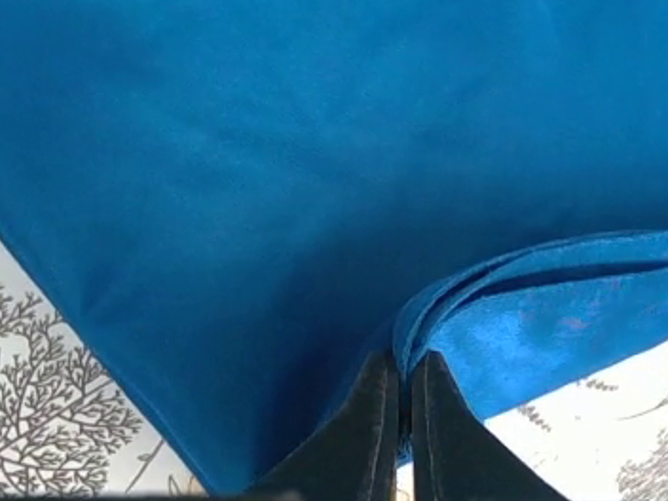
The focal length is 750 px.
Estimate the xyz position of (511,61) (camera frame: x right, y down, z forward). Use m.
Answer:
(0.053, -0.056, 0.219)

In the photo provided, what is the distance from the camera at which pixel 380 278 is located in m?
0.201

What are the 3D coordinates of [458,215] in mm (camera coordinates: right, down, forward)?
(36, -10, 210)

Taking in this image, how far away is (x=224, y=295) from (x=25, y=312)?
0.151ft

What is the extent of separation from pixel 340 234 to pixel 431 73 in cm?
5.4

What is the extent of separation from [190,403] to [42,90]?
0.268 feet

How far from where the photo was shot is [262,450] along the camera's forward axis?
189mm

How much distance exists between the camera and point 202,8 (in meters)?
0.194

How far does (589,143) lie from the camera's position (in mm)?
226

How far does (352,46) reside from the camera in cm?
20.6

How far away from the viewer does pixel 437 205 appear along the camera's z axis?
0.209 m

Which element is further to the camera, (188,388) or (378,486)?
(188,388)

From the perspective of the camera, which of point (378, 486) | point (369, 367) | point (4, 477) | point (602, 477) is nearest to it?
point (378, 486)

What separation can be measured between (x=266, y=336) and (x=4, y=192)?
0.227ft

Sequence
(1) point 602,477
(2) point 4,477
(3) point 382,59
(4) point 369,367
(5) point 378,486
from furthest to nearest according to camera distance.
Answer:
(1) point 602,477
(3) point 382,59
(2) point 4,477
(4) point 369,367
(5) point 378,486

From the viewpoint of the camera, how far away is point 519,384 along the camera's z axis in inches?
8.21

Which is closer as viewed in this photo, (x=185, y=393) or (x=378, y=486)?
(x=378, y=486)

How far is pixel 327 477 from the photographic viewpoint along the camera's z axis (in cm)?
8.4

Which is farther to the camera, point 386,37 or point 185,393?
point 386,37

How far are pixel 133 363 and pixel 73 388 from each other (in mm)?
16

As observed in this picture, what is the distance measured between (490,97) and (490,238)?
0.137 feet

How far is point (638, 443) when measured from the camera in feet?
0.771

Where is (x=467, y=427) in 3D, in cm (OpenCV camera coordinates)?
(1.8, 2.4, 10.0)
